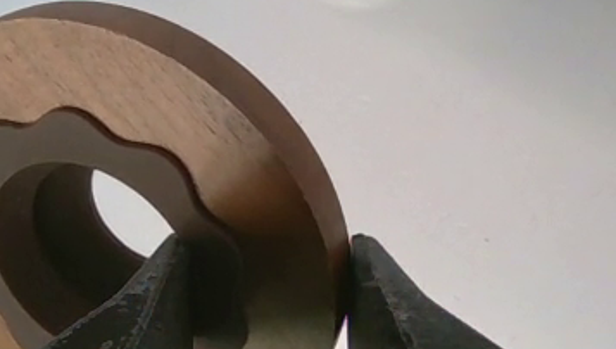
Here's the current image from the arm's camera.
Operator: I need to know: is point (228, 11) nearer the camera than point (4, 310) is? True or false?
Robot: False
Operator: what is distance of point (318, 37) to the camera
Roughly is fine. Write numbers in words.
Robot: Thirty-six centimetres
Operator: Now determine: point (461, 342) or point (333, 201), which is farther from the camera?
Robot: Point (333, 201)
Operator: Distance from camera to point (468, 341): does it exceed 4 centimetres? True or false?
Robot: True
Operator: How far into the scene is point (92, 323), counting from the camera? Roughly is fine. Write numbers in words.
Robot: Ten centimetres
